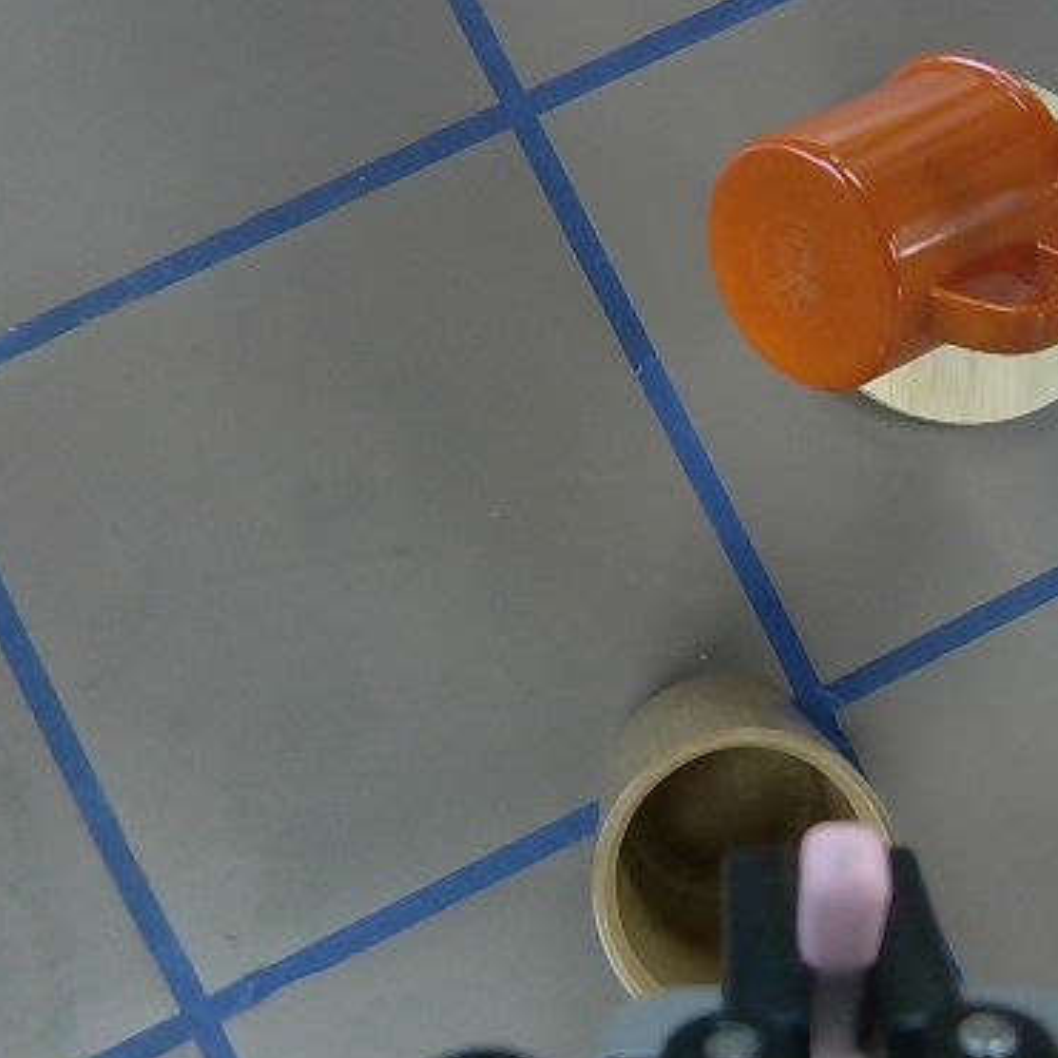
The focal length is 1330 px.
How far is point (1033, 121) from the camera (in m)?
0.328
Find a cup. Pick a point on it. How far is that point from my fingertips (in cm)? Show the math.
Where the fingertips would meet: at (819, 931), depth: about 16.0 cm
Cup: at (896, 226), depth: about 30.4 cm
Ahead = object depth - fingertip depth = 30.4 - 16.0 = 14.4 cm
Right of the fingertips: about 2.8 cm
Down from the fingertips: about -11.0 cm
Straight-line distance = sqrt(ahead^2 + right^2 + down^2) = sqrt(14.4^2 + 2.8^2 + (-11.0)^2) = 18.3 cm
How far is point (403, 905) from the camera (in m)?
0.457
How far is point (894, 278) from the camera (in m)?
0.304
